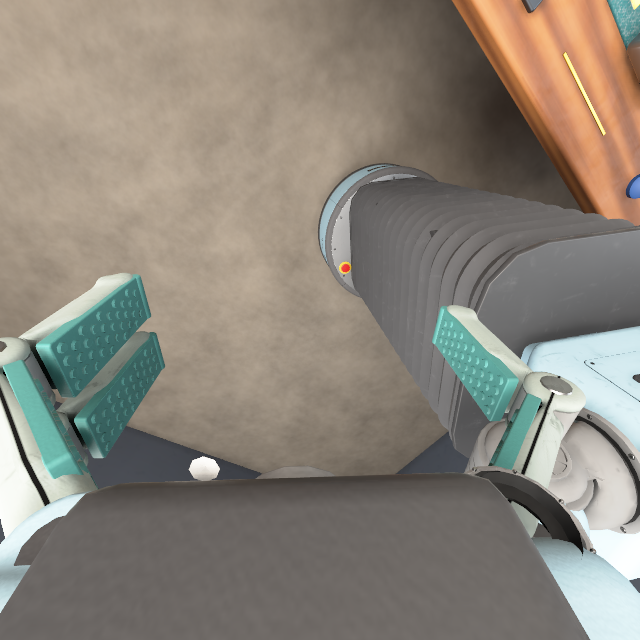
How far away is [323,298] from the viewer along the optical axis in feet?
4.90

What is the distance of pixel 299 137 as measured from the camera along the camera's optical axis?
1152 millimetres

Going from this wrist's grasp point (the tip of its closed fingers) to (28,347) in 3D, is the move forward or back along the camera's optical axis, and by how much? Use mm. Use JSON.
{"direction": "back", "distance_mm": 56}

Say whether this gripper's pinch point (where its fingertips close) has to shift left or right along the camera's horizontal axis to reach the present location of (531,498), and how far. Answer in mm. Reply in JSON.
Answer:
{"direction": "right", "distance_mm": 41}

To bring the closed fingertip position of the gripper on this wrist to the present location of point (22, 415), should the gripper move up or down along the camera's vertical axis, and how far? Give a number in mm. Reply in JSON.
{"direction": "down", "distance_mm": 16}

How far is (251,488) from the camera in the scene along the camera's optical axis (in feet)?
0.07

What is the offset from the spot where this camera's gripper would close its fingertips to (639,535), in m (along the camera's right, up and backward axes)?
(0.292, -0.190, -0.141)

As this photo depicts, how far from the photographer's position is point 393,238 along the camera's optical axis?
0.72m

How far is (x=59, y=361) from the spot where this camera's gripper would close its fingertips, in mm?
79

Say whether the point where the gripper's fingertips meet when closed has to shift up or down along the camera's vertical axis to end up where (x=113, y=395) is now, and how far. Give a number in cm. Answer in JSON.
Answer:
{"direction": "down", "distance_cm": 2.3}

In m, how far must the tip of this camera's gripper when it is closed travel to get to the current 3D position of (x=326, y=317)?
1.42

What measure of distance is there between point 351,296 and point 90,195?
1125 millimetres

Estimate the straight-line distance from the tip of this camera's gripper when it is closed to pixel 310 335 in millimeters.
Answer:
1457

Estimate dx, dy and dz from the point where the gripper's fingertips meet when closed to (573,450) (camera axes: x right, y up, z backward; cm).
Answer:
(24.0, -11.8, -14.9)

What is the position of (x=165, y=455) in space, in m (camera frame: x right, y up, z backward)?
(-0.857, -0.752, -1.709)

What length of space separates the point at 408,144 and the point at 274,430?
5.403ft

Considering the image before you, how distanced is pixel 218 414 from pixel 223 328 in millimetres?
571

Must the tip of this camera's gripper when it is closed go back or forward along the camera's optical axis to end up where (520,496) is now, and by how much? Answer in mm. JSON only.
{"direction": "back", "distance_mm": 86}

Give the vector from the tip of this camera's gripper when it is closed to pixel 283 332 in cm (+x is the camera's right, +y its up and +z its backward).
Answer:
(-17.5, -6.2, -142.1)

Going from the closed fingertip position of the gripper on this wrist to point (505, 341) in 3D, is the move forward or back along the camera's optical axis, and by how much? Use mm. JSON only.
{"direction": "forward", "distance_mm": 325}
